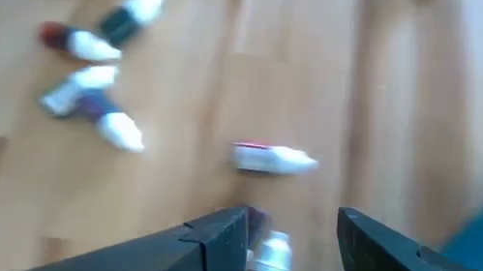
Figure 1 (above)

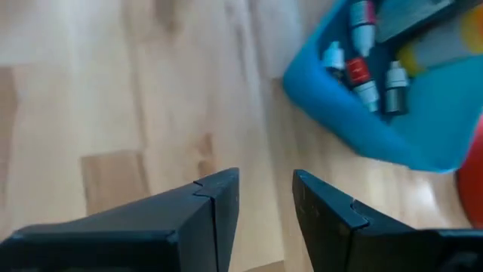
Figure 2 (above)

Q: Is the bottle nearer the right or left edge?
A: right
